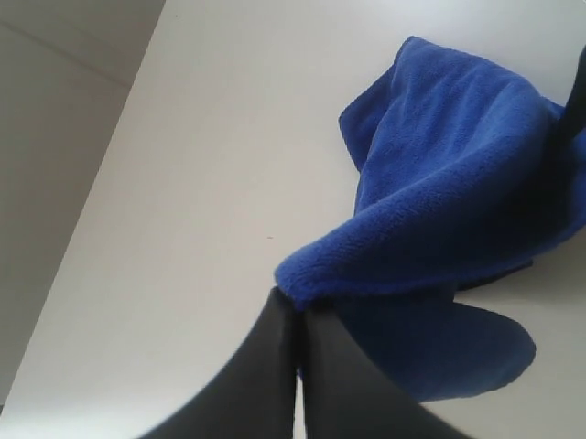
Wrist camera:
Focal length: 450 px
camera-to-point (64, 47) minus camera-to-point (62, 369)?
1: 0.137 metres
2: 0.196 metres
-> 2
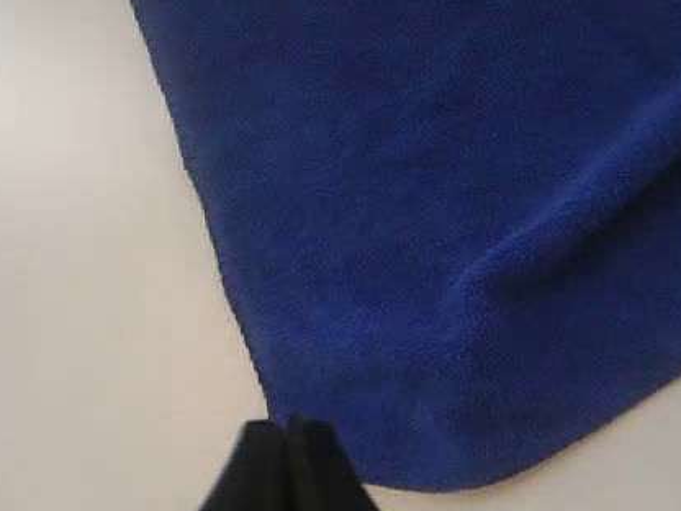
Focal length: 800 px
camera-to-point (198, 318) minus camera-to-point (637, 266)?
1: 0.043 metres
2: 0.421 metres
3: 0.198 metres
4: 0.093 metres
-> 1
